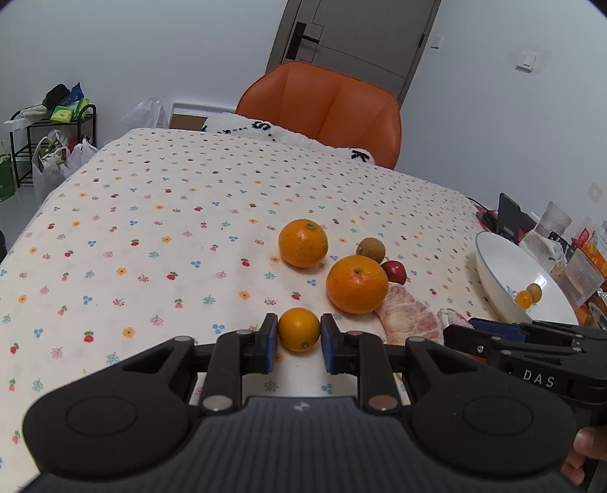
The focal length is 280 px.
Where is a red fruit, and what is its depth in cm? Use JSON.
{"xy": [395, 271], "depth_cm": 22.1}
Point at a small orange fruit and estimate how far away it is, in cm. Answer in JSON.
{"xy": [357, 281], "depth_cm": 18.0}
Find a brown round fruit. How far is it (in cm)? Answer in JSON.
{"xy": [370, 247], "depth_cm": 23.9}
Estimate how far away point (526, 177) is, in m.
0.796
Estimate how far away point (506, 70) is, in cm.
79.8
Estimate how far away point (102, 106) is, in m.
1.203
